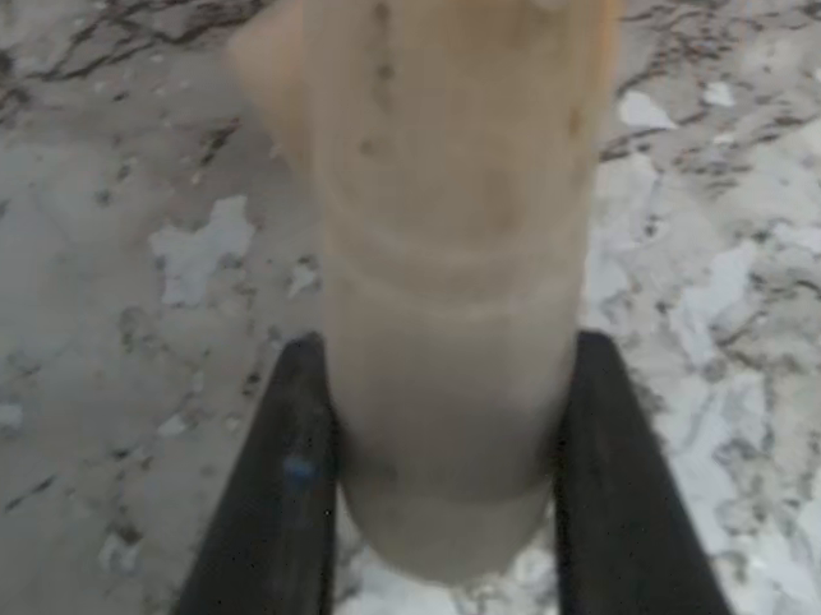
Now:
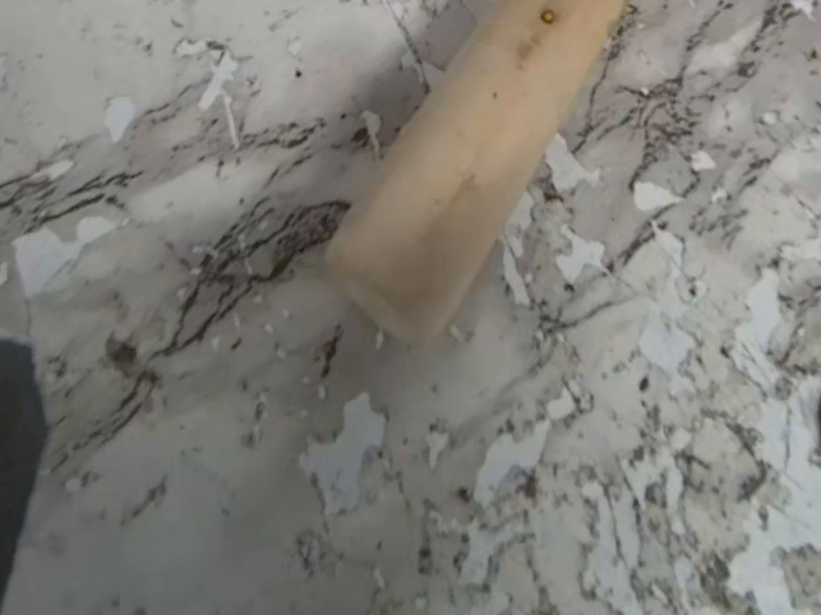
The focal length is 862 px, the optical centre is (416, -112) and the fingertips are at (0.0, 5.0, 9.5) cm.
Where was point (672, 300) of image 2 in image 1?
[621, 231]
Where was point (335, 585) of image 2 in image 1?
[149, 371]
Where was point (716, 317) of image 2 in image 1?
[667, 268]
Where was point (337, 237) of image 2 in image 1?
[244, 31]
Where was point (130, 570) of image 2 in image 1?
out of view
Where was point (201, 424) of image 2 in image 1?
[59, 162]
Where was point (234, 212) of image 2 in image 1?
out of view
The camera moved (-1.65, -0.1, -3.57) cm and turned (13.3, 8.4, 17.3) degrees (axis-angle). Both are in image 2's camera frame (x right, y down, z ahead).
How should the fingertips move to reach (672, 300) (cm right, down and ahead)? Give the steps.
Match in image 1: (621, 231)
Lens distortion: small
Without the rotation = (621, 231) rotated by (-13.3, -8.4, -17.3) degrees = (640, 402)
Parallax in y = 402 - 300 = 102 px
Pixels from centre = 402 - (-112) = 514 px
Depth = (focal length × move down - pixels from centre × move ahead) / parallax = (862 × (-0.1) - 514 × (-3.57)) / 102 = (-86.2 - (-1834.98)) / 102 = 1748.78 / 102 = 17.1 cm
Right of the camera ≈ 5.1 cm
Down from the camera ≈ 7.7 cm
Offset = (right, down, depth) - fingertips = (5.1, 7.7, 17.1) - (0.0, 5.0, 9.5) = (5.1, 2.7, 7.6) cm
Between the fingers? no
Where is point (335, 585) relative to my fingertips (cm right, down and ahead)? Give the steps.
Match in image 1: (149, 371)
Lens distortion: small
Without the rotation = (149, 371) rotated by (-13.3, -8.4, -17.3) degrees = (170, 815)
Parallax in y = 815 - 585 = 230 px
Pixels from centre = 815 - (-112) = 927 px
Depth = (focal length × move down - pixels from centre × move ahead) / parallax = (862 × (-0.1) - 927 × (-3.57)) / 230 = (-86.2 - (-3309.39)) / 230 = 3223.19 / 230 = 14.0 cm
Right of the camera ≈ -1.3 cm
Down from the camera ≈ 10.6 cm
Offset = (right, down, depth) - fingertips = (-1.3, 10.6, 14.0) - (0.0, 5.0, 9.5) = (-1.3, 5.6, 4.5) cm
Between the fingers? no
